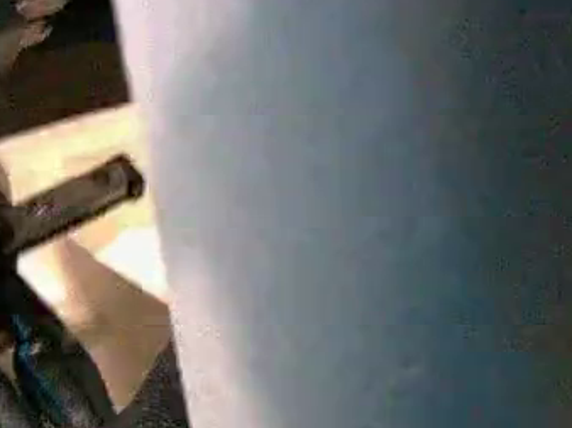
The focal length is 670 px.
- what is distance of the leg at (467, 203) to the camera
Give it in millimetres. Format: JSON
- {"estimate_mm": 42}
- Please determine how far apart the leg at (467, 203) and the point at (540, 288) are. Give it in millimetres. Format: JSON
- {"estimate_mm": 8}
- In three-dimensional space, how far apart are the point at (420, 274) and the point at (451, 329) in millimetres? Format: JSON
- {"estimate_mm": 5}
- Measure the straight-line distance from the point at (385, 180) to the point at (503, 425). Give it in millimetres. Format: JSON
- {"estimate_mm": 22}
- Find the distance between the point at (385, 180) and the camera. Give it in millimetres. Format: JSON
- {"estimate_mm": 43}
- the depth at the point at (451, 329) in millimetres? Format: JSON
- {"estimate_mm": 46}
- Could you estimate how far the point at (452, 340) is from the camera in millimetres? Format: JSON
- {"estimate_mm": 46}
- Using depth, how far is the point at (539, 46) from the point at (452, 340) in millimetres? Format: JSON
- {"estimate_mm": 21}
